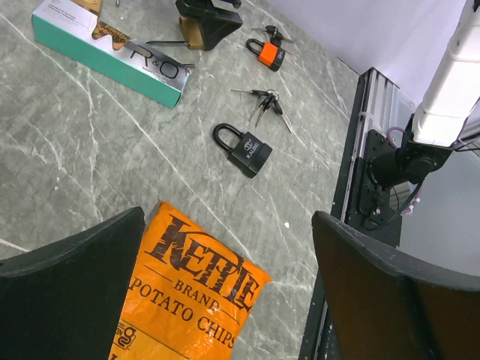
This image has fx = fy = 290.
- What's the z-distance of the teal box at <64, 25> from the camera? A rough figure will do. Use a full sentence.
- The camera sees the teal box at <64, 25> at a depth of 0.34 meters.
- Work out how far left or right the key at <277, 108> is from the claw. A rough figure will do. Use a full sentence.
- I need to move sideways to line up with the key at <277, 108>, and the move is 0.07 meters right.
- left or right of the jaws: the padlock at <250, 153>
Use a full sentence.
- With respect to the fingers, the padlock at <250, 153> is located on the right.
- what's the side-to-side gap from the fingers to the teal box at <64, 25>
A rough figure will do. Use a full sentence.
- I need to move sideways to line up with the teal box at <64, 25>, and the move is 0.20 meters left.
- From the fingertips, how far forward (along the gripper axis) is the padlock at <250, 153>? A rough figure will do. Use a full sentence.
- The forward distance from the fingertips along the gripper's axis to the padlock at <250, 153> is 0.22 meters.
